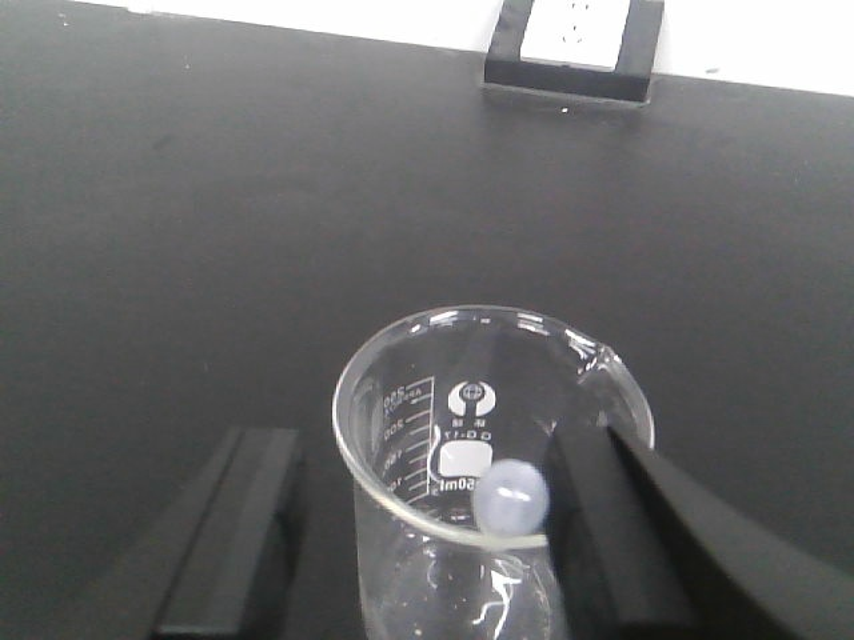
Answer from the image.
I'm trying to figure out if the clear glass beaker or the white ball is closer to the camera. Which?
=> the white ball
